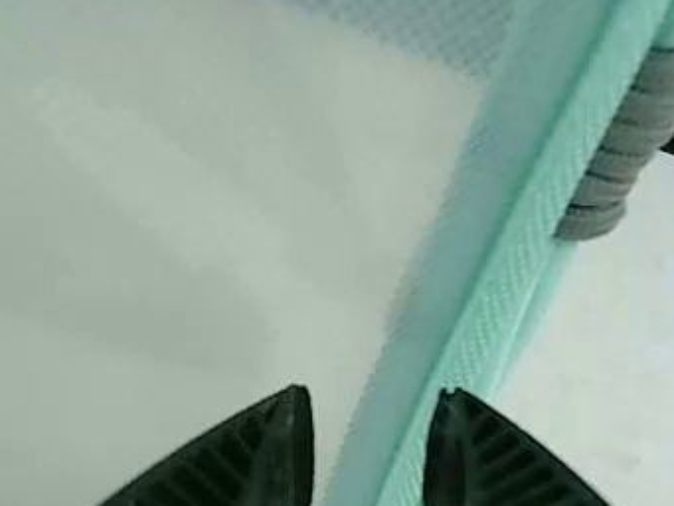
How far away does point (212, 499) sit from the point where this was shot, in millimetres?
About 108mm

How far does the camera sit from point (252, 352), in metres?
About 0.292m

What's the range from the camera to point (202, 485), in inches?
About 4.3in

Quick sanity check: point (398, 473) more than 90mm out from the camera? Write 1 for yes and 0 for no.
1

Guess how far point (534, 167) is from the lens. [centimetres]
About 11.7cm

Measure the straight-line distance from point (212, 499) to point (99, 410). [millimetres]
About 169mm

